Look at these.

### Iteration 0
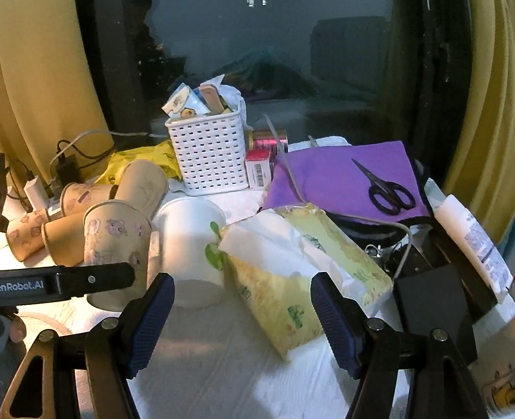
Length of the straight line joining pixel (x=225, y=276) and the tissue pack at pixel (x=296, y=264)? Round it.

~0.08 m.

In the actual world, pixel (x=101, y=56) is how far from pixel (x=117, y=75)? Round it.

~0.05 m.


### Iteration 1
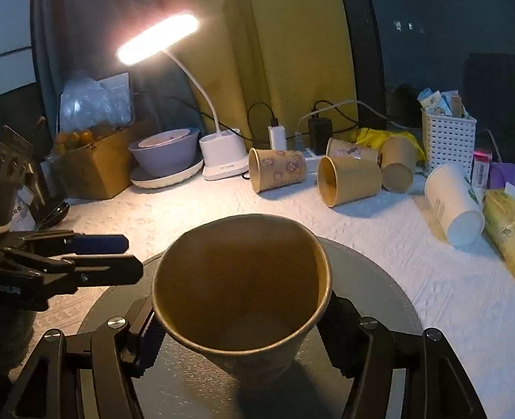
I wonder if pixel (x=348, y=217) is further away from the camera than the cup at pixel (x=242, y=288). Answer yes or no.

Yes.

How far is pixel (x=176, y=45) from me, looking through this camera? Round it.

~0.40 m.

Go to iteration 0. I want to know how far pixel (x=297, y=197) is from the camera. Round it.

~0.28 m.

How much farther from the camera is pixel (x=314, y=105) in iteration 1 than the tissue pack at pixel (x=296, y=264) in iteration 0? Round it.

0.27 m.

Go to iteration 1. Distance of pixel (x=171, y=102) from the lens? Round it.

~0.52 m.

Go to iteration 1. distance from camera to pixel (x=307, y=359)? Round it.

~0.15 m.

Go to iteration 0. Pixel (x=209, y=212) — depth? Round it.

~0.23 m.

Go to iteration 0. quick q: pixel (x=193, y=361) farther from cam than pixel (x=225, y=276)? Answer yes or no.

No.

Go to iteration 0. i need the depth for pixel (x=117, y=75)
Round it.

~0.32 m.

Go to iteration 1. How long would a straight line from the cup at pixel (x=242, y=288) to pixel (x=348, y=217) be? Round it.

~0.22 m.

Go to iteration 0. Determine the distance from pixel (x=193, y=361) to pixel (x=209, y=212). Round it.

~0.14 m.

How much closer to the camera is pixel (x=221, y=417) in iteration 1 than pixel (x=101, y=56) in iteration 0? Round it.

0.17 m.

